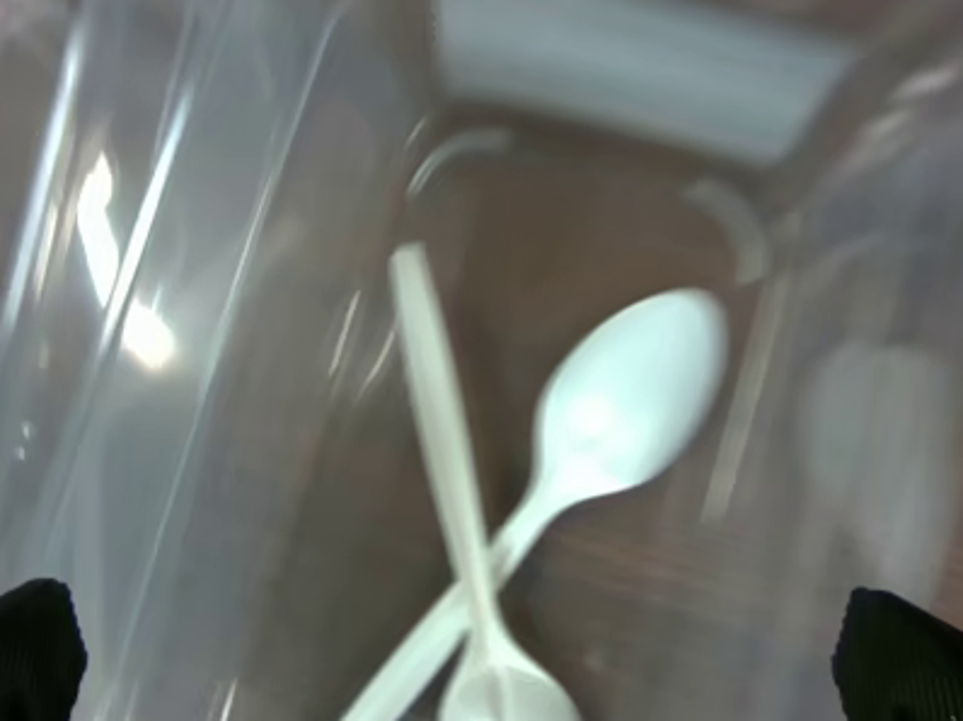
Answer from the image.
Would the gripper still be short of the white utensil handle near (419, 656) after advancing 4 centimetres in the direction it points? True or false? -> True.
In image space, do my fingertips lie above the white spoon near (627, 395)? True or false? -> False.
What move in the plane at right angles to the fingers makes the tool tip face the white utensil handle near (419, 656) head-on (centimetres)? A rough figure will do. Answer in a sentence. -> In the plane at right angles to the fingers, the tool must move to align with the white utensil handle near (419, 656) by 1 centimetre left and 9 centimetres down.
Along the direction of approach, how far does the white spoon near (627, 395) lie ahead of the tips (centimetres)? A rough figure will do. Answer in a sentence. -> The fingertips would draw level with the white spoon near (627, 395) after a forward move of 11 centimetres.
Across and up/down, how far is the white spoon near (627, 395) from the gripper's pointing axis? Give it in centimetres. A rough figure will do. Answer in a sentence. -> The sideways and vertical offset from the gripper's axis to the white spoon near (627, 395) is 4 centimetres right and 3 centimetres down.
